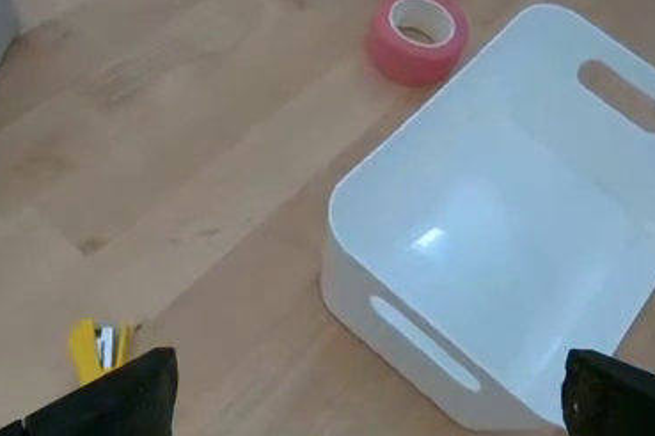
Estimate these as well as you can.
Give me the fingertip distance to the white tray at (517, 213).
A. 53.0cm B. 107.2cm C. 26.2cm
C
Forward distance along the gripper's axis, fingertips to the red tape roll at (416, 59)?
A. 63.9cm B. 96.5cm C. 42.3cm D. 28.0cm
D
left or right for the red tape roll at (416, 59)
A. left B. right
B
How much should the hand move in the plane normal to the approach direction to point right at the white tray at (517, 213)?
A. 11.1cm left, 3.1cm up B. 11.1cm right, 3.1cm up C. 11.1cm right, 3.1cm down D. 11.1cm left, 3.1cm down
C
